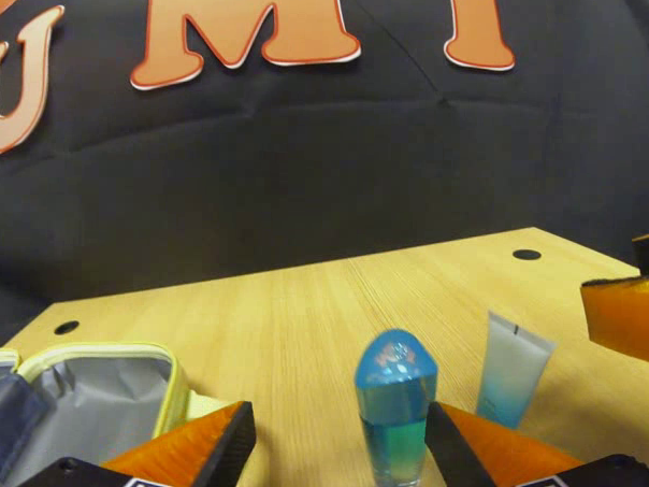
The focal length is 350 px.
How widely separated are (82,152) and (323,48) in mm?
465

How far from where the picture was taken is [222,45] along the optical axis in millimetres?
454

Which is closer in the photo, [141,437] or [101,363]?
[141,437]

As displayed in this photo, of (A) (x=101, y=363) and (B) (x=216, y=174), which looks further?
(B) (x=216, y=174)

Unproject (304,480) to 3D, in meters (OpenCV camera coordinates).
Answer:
(-0.018, 0.211, 0.211)

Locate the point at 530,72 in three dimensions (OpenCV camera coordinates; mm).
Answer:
(425, -419, 547)

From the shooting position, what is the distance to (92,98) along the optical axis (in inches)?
17.65

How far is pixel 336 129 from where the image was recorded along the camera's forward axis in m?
0.561

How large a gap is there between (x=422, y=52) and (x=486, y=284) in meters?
0.468

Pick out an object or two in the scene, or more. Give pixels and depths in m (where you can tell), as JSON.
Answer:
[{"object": "suitcase", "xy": [55, 401]}, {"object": "tube", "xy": [514, 385], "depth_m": 0.155}, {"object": "table", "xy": [297, 318], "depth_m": 0.469}, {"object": "bottle", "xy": [394, 424], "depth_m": 0.133}]

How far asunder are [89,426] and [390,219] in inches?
24.38

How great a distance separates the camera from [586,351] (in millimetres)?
283

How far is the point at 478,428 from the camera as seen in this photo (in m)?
0.104

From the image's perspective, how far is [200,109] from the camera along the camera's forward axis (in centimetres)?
50.3

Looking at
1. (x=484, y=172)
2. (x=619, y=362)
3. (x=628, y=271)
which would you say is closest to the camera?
(x=619, y=362)

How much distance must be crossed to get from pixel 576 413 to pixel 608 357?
4.21 inches

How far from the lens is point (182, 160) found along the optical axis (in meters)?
0.538

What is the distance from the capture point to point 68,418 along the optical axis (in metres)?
0.263
